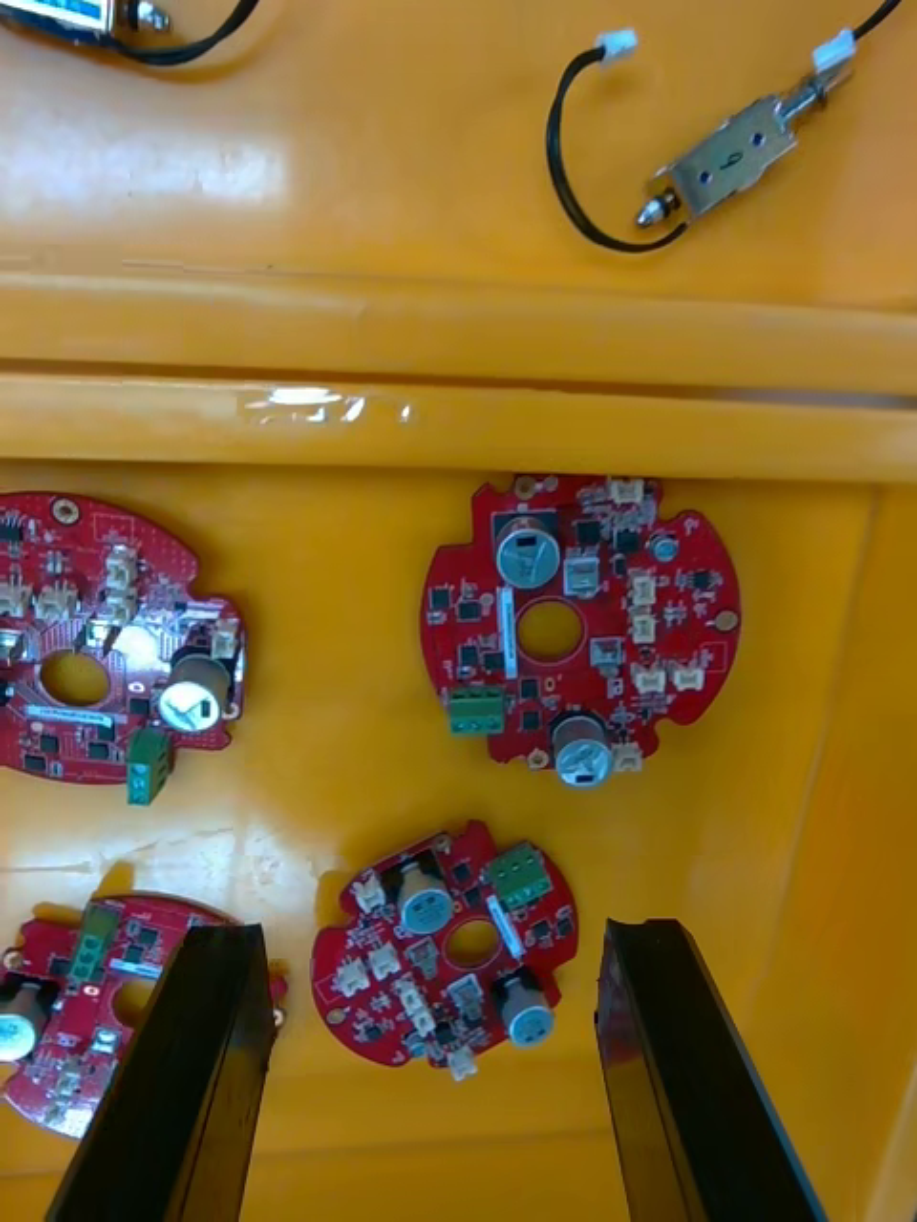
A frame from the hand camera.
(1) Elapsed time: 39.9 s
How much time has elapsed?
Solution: 39.9 s
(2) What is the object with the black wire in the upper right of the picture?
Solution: A small metal solenoid-like device
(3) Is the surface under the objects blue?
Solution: No, it's yellow-orange.
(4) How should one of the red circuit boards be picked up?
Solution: Hold it gently by its edges, without pressing on the components.
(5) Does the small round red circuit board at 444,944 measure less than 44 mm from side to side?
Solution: No
